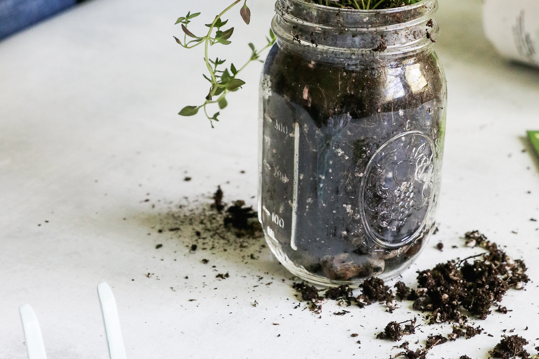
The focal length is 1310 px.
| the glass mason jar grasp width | 7.8 centimetres |
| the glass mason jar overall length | 11.6 centimetres |
